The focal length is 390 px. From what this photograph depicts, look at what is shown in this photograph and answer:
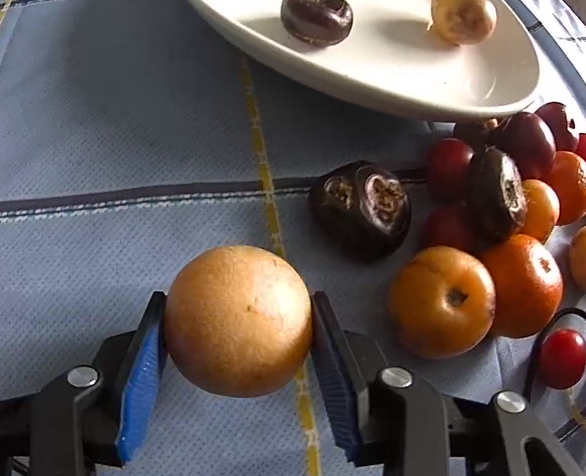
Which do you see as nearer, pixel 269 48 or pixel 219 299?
pixel 219 299

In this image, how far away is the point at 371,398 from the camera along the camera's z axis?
0.260 feet

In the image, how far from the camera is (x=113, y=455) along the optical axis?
6.0 centimetres

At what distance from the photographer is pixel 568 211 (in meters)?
0.188

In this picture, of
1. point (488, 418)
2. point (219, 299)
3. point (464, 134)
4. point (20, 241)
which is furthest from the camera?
point (464, 134)

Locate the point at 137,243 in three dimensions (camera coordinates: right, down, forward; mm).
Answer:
(-62, 3, 150)

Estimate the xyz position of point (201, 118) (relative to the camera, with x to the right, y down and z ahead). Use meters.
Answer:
(-0.044, -0.058, 0.180)

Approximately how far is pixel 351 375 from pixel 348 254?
0.092 m

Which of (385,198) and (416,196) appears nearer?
(385,198)

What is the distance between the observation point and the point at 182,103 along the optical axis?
0.594ft

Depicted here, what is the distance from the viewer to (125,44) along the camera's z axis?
188 mm

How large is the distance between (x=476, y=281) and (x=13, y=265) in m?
0.184

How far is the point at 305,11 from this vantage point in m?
0.178

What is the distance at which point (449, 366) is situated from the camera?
0.534 feet

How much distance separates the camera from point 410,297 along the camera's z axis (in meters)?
0.141

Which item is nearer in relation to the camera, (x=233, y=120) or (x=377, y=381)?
(x=377, y=381)

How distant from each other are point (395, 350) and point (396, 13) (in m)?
0.221

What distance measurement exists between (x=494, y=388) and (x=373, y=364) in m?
0.118

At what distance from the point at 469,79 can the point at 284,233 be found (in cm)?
16.0

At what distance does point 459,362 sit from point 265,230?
0.109m

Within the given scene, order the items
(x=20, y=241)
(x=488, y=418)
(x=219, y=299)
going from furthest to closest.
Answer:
(x=20, y=241) > (x=219, y=299) > (x=488, y=418)

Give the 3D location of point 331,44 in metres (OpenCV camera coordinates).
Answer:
(0.023, -0.103, 0.193)

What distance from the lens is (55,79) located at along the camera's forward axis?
16.9 centimetres
